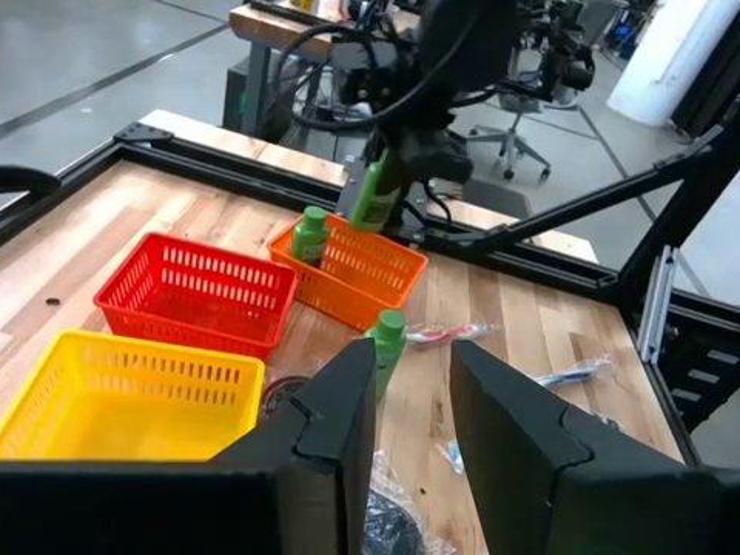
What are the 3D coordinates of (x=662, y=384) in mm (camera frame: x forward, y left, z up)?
(585, -344, -126)

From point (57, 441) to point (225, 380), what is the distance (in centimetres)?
12.1

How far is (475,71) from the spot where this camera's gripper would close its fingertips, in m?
0.302

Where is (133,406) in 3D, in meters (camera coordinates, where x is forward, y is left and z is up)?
(0.390, 0.187, -0.101)

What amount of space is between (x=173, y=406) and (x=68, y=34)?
3.803 metres

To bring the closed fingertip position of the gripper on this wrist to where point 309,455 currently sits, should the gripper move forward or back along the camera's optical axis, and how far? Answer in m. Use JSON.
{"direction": "back", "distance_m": 0.050}

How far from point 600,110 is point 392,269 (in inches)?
203.98

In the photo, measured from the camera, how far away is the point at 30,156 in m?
2.090

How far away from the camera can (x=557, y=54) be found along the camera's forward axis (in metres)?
1.547

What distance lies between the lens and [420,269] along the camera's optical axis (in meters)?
0.556

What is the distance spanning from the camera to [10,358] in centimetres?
39.6

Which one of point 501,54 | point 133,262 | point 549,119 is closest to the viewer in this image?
point 501,54

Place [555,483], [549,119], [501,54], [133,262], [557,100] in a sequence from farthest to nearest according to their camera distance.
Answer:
[549,119] > [557,100] > [133,262] > [501,54] > [555,483]

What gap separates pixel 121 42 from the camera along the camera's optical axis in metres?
3.383

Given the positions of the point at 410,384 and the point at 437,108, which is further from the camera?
the point at 410,384

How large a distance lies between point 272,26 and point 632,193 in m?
1.241

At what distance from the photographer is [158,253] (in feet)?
1.589

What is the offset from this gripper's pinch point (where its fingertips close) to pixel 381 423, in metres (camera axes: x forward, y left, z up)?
(0.334, -0.001, -0.109)

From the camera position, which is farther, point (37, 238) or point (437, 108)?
point (37, 238)

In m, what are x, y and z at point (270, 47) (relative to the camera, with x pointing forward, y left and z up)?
(1.518, 0.302, 0.700)

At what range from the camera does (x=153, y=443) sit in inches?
14.63

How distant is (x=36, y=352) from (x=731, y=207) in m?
4.281

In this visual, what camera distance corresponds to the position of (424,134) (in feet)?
1.328

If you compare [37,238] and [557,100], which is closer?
[37,238]

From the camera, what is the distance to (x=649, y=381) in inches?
23.16

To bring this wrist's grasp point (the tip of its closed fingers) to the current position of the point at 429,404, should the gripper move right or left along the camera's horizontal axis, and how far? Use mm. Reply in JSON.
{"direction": "right", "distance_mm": 47}

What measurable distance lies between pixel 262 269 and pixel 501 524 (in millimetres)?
438
